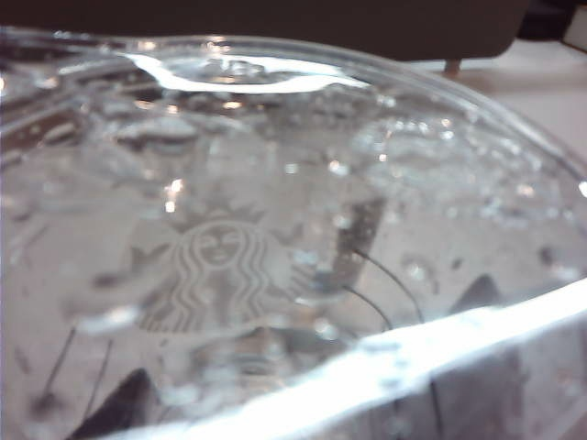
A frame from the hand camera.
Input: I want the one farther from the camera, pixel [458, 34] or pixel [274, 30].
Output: Looks like pixel [458, 34].
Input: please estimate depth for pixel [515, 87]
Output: Roughly 670 mm.
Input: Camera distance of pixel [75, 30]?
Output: Approximately 458 mm.
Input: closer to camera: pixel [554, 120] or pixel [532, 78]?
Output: Pixel [554, 120] is closer.
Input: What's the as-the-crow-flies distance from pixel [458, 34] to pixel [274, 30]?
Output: Best guess: 300 mm.
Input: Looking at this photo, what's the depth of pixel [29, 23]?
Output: 437 mm from the camera.
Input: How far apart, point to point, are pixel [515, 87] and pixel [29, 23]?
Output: Best guess: 669 mm.
